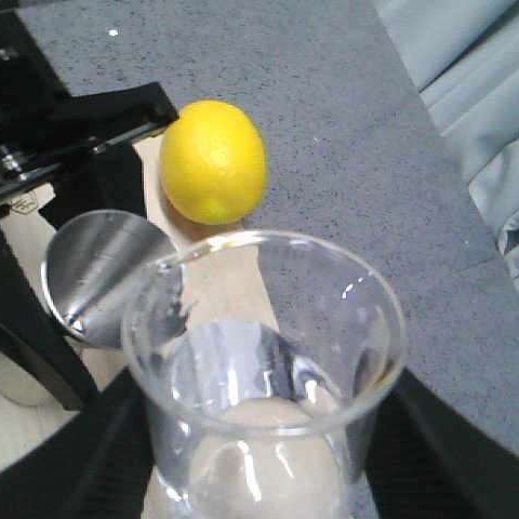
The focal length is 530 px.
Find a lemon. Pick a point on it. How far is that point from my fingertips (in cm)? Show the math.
Where the fingertips would meet: pixel (268, 391), depth ≈ 11.7 cm
Lemon: pixel (213, 162), depth ≈ 29.4 cm
Ahead = object depth - fingertip depth = 29.4 - 11.7 = 17.7 cm
Right of the fingertips ≈ -3.0 cm
Down from the fingertips ≈ -7.9 cm
Distance = √(ahead² + right² + down²) = √(17.7² + (-3.0)² + (-7.9)²) = 19.6 cm
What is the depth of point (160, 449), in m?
0.10
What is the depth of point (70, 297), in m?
0.17
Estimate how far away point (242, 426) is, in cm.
7.8
